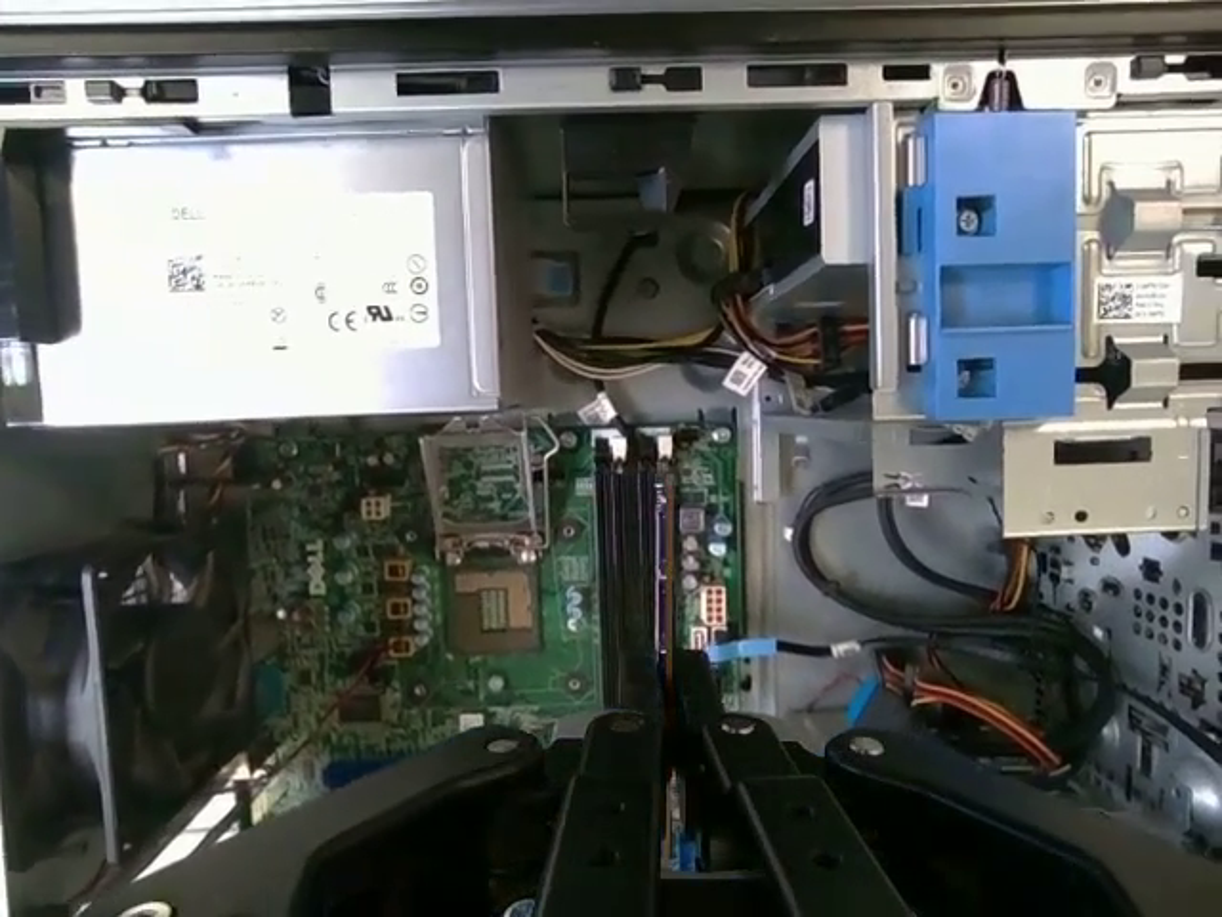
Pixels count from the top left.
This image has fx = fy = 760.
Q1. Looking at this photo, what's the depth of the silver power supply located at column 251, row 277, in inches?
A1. About 8.2 in.

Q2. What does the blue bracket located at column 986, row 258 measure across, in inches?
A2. About 1.7 in, judging by the image.

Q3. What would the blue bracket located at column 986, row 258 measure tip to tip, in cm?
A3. Approximately 8.1 cm.

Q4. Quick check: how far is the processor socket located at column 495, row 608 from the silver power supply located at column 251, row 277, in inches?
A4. Somewhere around 7.8 in.

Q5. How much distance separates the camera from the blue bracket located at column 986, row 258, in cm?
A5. Roughly 20.0 cm.

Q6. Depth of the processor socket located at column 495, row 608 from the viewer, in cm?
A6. I'd say 35.9 cm.

